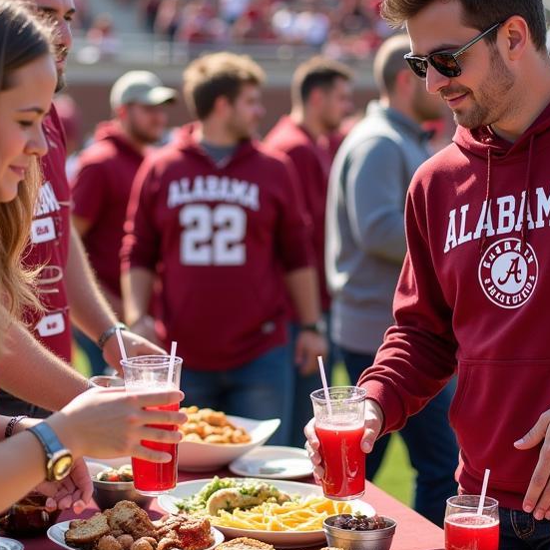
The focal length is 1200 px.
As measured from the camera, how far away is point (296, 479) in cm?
393

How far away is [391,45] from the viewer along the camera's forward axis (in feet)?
21.3

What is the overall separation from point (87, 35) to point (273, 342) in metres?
20.9

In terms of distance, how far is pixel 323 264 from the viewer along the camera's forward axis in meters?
7.93

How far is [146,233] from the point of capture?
6.47 meters

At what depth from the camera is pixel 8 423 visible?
2566 mm

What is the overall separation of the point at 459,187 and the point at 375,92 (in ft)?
73.4

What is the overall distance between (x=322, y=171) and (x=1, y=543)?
5165 mm

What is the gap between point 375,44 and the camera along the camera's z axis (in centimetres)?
2689

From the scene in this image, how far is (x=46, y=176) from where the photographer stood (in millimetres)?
4068

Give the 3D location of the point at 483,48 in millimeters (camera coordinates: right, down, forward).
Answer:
(522, -566, 3049)

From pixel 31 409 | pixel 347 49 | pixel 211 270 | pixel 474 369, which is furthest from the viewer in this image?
pixel 347 49

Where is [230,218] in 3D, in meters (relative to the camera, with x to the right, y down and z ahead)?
(-0.23, -0.29, 6.26)

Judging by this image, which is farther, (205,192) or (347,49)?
(347,49)

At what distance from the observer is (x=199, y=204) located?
20.6ft

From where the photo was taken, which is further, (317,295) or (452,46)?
(317,295)

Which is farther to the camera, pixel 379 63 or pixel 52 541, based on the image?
pixel 379 63

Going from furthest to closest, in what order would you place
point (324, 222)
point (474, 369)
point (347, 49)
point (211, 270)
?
point (347, 49) > point (324, 222) > point (211, 270) > point (474, 369)

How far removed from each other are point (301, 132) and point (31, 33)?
6.14m

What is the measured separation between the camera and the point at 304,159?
7958 millimetres

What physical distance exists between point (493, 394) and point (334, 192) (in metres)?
3.66

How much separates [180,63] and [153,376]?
71.7ft

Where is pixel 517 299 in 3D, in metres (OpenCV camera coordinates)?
(0.59, 0.06, 2.95)
